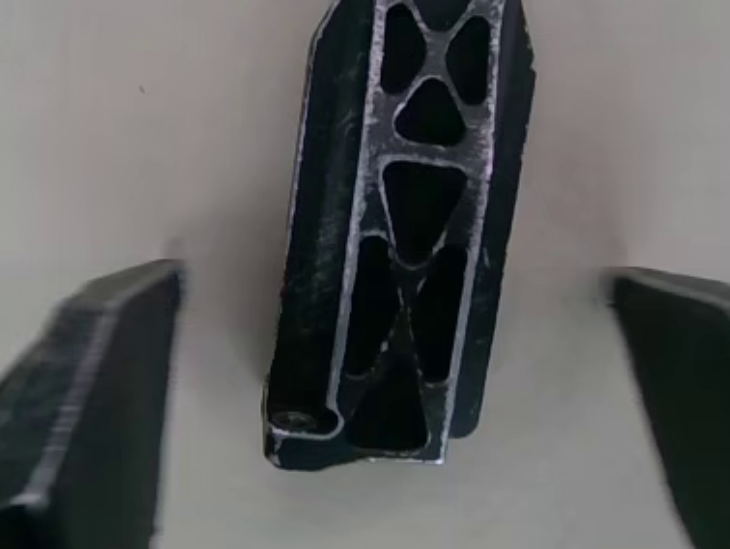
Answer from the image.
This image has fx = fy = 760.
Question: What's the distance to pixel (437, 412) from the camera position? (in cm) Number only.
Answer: 9.3

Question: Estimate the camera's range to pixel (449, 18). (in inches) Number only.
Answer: 3.3

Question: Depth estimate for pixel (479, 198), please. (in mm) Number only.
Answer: 88

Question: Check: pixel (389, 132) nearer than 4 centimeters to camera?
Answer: No

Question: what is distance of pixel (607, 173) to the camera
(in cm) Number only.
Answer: 9.9

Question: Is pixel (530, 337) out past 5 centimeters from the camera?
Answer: Yes

